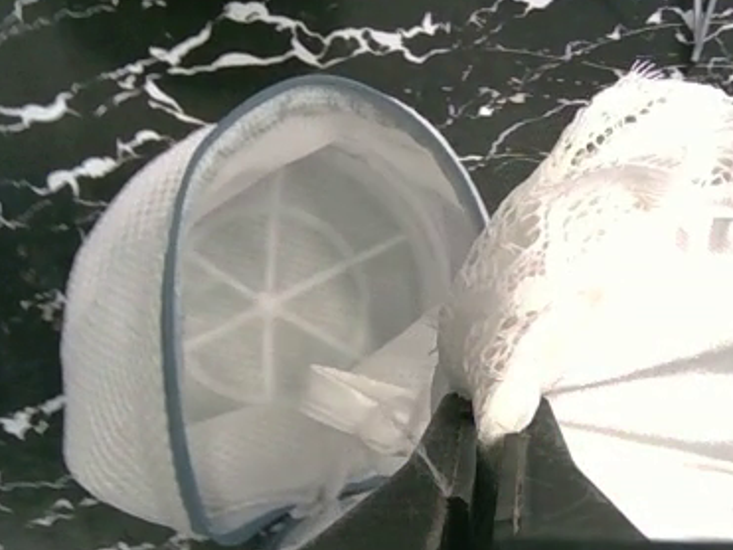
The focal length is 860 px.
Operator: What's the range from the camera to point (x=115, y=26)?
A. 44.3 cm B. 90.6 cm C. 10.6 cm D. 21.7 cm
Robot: A
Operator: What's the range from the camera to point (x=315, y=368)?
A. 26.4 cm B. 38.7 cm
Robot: B
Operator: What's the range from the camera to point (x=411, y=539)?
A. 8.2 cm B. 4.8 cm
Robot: A
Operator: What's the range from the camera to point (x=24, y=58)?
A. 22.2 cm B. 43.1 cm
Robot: B
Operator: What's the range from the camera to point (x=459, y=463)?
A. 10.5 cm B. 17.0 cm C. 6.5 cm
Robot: A
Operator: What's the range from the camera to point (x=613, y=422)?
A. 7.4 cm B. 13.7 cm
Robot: B
